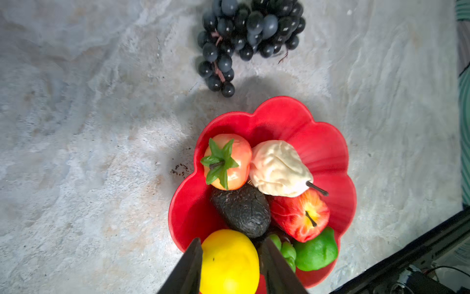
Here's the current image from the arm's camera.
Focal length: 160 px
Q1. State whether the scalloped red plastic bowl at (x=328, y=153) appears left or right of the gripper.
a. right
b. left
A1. a

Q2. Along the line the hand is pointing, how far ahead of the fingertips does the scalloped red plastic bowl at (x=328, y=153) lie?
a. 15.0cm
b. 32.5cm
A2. a

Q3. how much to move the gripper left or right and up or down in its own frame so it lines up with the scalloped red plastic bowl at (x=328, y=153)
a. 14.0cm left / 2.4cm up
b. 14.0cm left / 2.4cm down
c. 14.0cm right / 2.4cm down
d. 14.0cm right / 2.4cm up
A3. c

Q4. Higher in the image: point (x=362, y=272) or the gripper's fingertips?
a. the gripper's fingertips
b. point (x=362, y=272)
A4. a

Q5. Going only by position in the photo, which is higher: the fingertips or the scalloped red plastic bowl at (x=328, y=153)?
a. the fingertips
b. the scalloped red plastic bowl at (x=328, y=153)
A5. b

